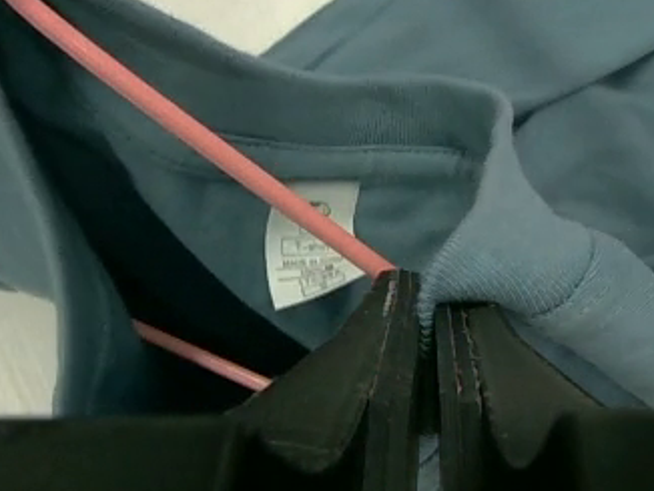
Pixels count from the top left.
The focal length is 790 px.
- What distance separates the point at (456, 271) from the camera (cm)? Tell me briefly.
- 11.8 centimetres or so.
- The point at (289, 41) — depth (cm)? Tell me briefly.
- About 43.3 centimetres.
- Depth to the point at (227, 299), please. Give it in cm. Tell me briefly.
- Roughly 20.0 centimetres.
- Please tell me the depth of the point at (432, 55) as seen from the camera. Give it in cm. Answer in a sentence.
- It's about 40.8 centimetres away.
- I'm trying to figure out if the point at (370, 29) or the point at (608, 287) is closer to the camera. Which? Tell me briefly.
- Looks like the point at (608, 287).
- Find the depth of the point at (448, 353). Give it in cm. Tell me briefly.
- Around 10.2 centimetres.
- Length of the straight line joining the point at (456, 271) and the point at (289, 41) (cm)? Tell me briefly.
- About 33.9 centimetres, straight-line.
